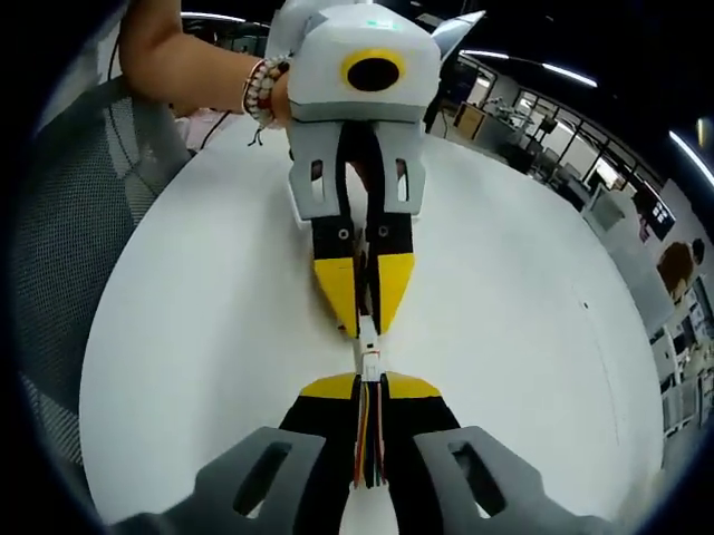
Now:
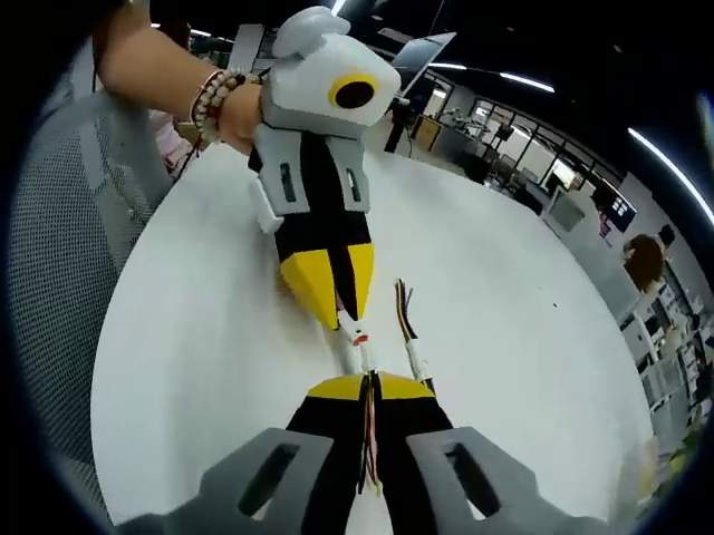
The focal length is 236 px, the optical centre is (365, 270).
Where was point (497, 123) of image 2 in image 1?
[540, 115]
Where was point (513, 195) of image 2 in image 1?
[555, 190]
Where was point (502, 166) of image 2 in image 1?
[545, 160]
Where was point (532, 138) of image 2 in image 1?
[576, 134]
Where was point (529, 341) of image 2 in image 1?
[551, 349]
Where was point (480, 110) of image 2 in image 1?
[524, 102]
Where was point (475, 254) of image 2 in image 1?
[503, 243]
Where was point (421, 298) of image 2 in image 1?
[429, 285]
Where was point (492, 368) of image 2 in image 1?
[501, 376]
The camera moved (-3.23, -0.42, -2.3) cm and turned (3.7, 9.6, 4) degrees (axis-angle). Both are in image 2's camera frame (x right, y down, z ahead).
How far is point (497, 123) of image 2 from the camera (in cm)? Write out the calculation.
Same point in image 1: (540, 115)
Lens distortion: too large to triangulate
Depth ~ 426.9 cm
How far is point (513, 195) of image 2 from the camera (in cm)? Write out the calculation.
Same point in image 1: (555, 190)
Lens distortion: too large to triangulate
Depth ~ 371.1 cm
